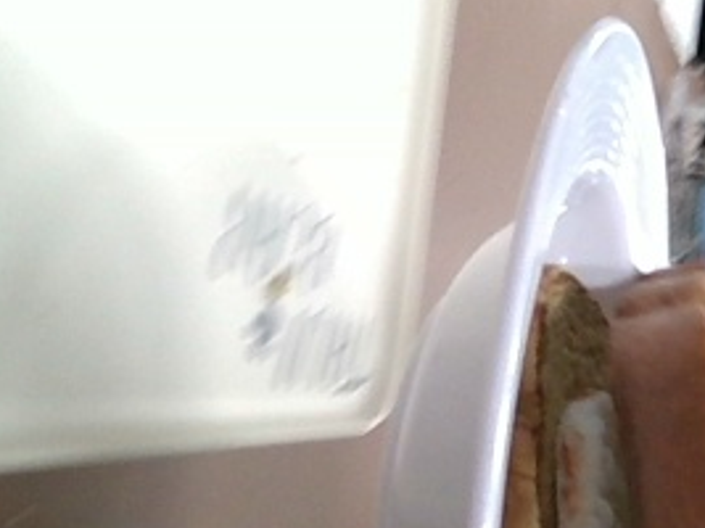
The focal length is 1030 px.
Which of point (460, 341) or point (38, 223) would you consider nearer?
point (460, 341)

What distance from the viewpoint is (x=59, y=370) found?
283mm

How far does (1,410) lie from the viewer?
0.870 ft

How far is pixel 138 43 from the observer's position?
0.998 ft

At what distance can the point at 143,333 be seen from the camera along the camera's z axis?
1.032 feet

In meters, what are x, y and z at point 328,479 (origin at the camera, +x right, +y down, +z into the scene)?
(-0.010, 0.092, 0.440)

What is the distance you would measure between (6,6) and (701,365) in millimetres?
180

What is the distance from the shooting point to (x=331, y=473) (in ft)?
1.45

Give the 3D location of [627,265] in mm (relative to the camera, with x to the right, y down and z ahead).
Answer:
(67, 0, 244)

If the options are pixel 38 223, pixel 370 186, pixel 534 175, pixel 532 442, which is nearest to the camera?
pixel 534 175

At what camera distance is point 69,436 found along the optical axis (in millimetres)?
289

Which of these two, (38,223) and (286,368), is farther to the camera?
(286,368)

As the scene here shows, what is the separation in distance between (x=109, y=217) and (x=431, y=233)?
248 mm

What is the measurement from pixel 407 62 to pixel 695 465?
0.33 metres

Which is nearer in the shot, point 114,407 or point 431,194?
point 114,407

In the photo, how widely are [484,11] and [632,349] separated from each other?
16.04 inches

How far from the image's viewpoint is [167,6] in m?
0.32

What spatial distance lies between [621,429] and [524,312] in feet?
0.16

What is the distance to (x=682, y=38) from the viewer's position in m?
1.25

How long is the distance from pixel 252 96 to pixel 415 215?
155 mm

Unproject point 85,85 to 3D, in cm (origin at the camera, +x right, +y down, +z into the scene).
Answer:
(-6.7, -4.5, 28.6)

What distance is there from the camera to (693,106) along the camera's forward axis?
1193mm

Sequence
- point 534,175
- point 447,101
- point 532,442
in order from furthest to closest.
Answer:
point 447,101
point 532,442
point 534,175
